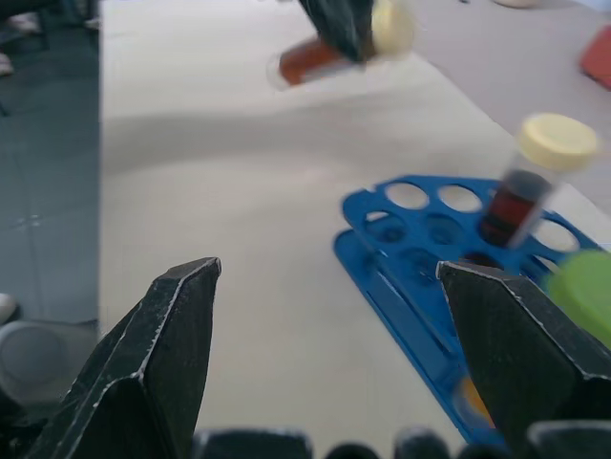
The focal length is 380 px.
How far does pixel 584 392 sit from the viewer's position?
0.057 meters

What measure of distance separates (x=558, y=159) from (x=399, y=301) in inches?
4.23

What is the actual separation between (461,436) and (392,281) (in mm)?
88

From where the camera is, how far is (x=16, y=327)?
346 millimetres

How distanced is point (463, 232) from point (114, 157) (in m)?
0.292

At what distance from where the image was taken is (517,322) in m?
0.070

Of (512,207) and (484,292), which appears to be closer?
(484,292)

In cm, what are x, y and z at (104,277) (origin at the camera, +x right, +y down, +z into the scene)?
(-13.0, 3.2, 24.9)

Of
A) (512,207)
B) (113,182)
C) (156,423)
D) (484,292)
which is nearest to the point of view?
(156,423)

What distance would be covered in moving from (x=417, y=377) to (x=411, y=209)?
103 millimetres

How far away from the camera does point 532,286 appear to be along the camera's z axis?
0.074 metres

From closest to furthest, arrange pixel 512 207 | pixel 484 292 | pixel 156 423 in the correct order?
pixel 156 423 → pixel 484 292 → pixel 512 207

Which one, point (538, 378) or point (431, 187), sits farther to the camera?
point (431, 187)

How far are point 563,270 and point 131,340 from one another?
5.40 inches

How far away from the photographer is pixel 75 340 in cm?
37.2

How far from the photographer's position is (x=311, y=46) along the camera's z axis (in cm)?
26.1

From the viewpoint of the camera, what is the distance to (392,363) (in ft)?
0.726

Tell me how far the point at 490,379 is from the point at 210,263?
0.068 metres

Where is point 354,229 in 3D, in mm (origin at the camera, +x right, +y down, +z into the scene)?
(34, 0, 234)

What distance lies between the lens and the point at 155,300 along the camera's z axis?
70 millimetres

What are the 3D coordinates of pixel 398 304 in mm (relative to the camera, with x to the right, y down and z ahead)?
(57, 44, 219)

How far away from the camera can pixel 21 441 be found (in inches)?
12.97

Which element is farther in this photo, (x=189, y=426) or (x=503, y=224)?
(x=503, y=224)
